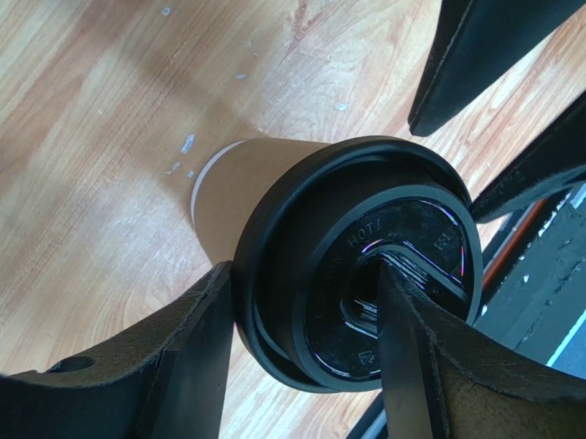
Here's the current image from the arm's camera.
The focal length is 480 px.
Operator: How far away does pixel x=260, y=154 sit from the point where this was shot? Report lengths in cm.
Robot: Approximately 18.0 centimeters.
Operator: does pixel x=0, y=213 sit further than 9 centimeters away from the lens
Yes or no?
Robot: Yes
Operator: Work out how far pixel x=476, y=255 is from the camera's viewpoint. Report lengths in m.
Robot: Somewhere near 0.152 meters.
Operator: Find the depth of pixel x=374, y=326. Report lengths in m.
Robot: Roughly 0.143 meters.
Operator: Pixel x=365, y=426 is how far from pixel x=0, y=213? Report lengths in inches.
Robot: 10.5 inches or so.
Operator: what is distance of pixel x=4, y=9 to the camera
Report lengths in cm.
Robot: Somewhere near 16.6 centimeters.
